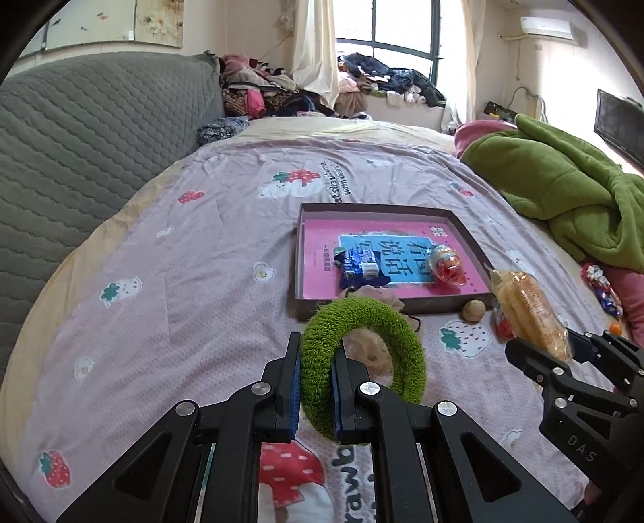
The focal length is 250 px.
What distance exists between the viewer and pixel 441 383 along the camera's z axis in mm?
218

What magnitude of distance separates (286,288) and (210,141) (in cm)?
108.7

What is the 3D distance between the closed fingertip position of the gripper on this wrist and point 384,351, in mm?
102

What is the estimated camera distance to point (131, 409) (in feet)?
0.577

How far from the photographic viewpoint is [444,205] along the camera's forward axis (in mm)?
510

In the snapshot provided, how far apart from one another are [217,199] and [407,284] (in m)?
0.424

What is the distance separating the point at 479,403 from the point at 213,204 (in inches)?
22.14

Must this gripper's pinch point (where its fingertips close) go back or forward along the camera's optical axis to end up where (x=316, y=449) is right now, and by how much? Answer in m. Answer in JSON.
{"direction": "forward", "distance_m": 0.047}

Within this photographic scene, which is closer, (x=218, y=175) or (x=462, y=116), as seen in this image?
(x=218, y=175)

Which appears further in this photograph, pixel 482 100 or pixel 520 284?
pixel 482 100

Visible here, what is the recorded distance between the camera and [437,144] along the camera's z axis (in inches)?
40.48

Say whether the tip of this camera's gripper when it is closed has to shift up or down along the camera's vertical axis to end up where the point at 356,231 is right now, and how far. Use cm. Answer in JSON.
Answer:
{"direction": "up", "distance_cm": 11.2}

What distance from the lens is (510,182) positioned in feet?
1.896

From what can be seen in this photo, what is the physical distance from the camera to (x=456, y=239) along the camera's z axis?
41.1 cm

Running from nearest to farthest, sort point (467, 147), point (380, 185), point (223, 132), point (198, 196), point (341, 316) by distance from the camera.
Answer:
point (341, 316) < point (198, 196) < point (380, 185) < point (467, 147) < point (223, 132)

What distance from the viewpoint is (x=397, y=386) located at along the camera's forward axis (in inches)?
4.74

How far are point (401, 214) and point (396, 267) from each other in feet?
0.479

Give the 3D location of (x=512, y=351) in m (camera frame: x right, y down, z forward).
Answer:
(0.128, 0.049, 0.121)

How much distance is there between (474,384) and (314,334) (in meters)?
0.222

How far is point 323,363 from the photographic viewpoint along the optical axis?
95 millimetres

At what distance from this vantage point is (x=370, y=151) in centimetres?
76.0

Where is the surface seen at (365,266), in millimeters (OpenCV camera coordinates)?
(62, -12, 321)

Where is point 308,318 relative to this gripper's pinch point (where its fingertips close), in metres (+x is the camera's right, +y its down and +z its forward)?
(-0.011, 0.016, 0.159)

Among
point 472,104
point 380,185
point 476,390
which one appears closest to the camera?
point 476,390

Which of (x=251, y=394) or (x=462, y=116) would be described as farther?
(x=462, y=116)

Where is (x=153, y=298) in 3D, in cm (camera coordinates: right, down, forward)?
(-22.8, 3.2, 29.2)

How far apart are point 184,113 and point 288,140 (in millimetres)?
600
